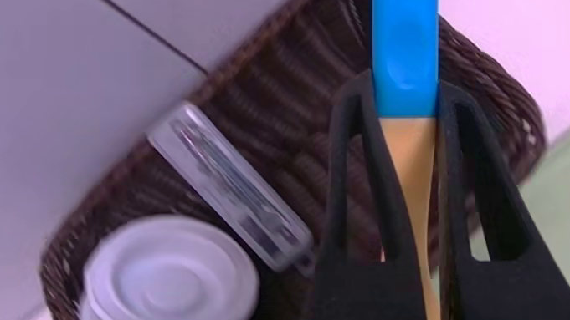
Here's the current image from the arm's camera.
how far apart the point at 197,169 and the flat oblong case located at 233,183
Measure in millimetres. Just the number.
25
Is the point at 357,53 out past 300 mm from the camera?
Yes
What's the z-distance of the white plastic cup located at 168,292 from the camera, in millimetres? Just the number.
382
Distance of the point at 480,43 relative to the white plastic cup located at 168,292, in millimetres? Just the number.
292
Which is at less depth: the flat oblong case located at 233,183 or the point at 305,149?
flat oblong case located at 233,183
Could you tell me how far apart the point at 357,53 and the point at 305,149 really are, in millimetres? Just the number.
87
